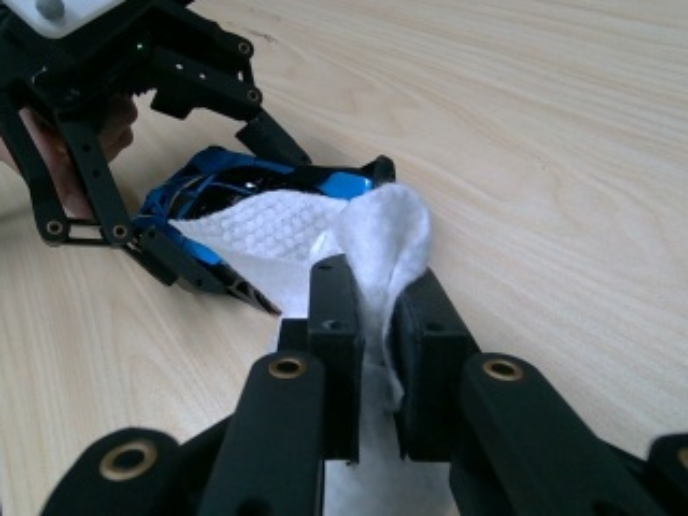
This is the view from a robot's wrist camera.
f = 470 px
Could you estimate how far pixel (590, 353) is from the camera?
approx. 14.8cm

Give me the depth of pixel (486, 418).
approx. 6.0cm

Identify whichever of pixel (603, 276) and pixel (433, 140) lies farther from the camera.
pixel (433, 140)

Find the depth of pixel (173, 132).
approx. 32.5cm

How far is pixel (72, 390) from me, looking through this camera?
approx. 19.9cm

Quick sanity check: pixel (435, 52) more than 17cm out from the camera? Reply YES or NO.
YES

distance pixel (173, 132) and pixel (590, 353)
approx. 29.1cm

